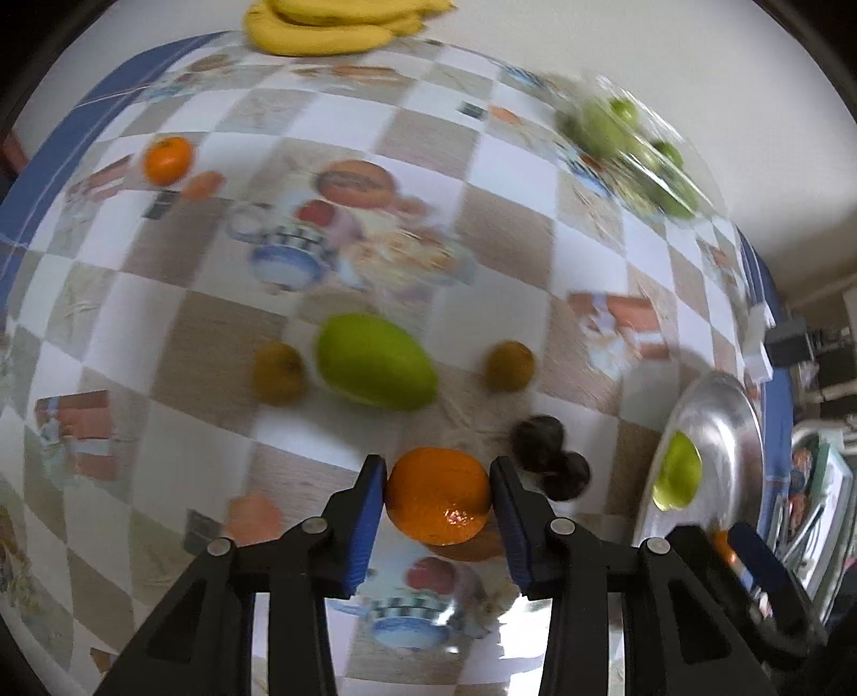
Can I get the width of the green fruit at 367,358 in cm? Roughly 3 centimetres
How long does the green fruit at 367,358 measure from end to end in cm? Roughly 5 centimetres
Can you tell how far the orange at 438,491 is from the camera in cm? Roughly 11 centimetres
